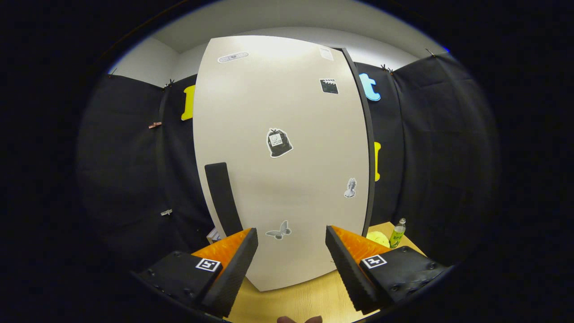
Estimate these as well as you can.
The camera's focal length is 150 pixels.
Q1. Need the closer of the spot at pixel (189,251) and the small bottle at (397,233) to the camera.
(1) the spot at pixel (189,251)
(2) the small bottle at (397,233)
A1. 2

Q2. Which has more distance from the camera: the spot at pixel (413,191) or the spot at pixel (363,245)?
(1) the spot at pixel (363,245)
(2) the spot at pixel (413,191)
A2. 2

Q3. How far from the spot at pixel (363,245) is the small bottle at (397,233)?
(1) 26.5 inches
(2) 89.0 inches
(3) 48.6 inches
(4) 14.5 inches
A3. 1

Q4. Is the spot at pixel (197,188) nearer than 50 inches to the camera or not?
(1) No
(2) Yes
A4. 2

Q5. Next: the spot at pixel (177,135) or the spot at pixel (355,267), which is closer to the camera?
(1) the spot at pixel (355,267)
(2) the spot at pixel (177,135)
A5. 1

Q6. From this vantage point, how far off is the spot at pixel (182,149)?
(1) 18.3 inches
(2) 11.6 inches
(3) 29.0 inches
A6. 3

